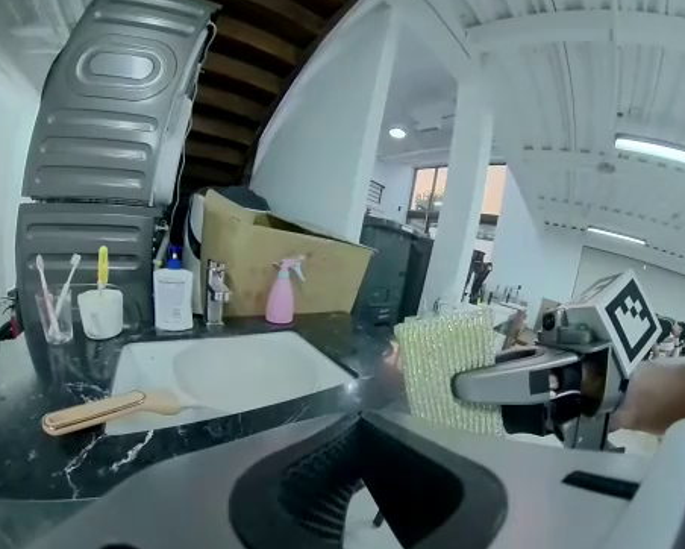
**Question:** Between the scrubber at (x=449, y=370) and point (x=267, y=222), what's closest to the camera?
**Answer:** The scrubber at (x=449, y=370) is closer.

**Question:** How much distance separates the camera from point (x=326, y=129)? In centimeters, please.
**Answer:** Roughly 136.1cm from the viewpoint.

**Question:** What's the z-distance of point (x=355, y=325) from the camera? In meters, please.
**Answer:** Roughly 0.788m from the viewpoint.

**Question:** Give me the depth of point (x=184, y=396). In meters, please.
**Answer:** It's 0.286m away.

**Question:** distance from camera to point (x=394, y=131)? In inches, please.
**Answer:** Around 170.3in.

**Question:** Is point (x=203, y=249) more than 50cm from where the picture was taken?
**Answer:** yes

